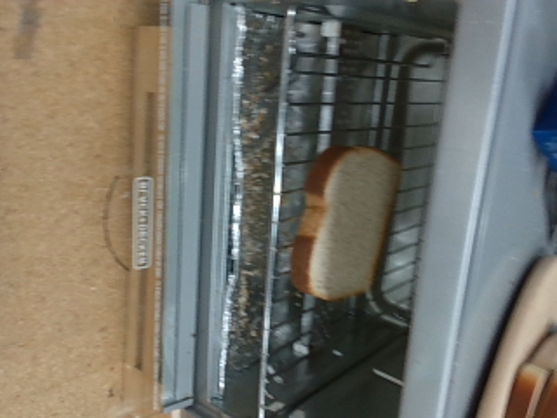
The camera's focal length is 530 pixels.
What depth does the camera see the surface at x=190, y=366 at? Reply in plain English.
Roughly 38.9 centimeters from the viewpoint.
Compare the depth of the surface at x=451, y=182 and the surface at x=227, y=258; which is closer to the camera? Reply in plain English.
That would be the surface at x=451, y=182.
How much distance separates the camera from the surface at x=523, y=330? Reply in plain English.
About 32.5 centimeters from the camera.
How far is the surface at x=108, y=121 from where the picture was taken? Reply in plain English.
Roughly 37.0 centimeters.
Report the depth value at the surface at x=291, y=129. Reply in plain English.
Depth: 41.3 centimeters.
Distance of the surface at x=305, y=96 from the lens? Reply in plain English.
Depth: 42.0 centimeters.
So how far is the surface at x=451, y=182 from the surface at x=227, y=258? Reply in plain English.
It comes to 16.6 centimeters.
